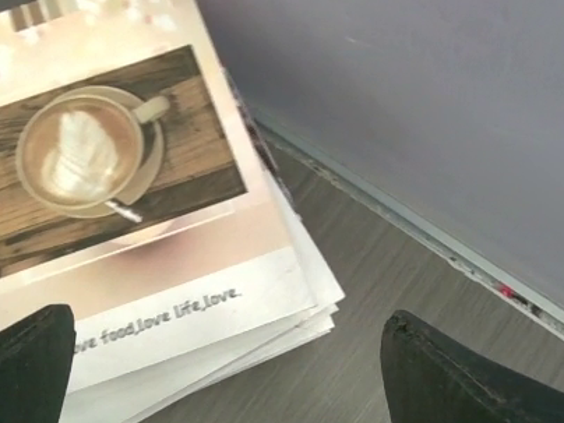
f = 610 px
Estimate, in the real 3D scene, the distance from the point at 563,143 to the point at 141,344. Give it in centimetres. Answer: Approx. 25.4 cm
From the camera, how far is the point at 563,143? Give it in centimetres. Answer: Approx. 35.1 cm
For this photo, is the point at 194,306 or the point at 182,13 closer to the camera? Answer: The point at 194,306
